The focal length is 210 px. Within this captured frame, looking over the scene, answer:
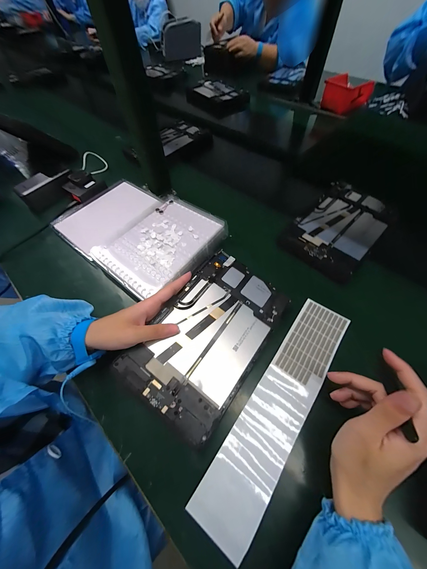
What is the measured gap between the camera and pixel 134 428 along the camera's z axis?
0.853 feet

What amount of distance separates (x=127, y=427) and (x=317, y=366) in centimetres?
27.0

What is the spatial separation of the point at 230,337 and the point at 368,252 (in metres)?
0.31

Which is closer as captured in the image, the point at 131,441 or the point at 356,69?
the point at 131,441

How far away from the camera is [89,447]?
31.2 cm

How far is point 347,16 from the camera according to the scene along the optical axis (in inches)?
44.78

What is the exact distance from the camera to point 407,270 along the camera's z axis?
1.205ft

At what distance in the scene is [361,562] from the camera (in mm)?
163

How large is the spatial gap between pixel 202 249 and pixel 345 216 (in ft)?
1.03

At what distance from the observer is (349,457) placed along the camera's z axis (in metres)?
0.20

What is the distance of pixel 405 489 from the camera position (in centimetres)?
23.1

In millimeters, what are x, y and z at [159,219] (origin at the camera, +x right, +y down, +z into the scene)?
(-112, -136, 429)

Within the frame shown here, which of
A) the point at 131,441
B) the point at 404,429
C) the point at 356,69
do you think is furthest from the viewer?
the point at 356,69

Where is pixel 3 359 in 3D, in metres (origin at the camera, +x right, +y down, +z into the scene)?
(-0.268, 0.096, 0.264)

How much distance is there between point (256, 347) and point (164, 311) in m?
0.14

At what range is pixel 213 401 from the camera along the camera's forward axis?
0.26m

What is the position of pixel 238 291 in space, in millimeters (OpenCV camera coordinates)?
(39, 11, 328)

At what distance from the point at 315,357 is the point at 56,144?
934 millimetres

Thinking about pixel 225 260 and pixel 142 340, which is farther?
pixel 225 260

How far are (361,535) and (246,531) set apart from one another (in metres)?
0.11

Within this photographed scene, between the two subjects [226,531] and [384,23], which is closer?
[226,531]

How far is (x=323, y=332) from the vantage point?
1.067 feet

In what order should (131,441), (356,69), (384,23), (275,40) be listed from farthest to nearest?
(356,69) > (384,23) > (275,40) > (131,441)
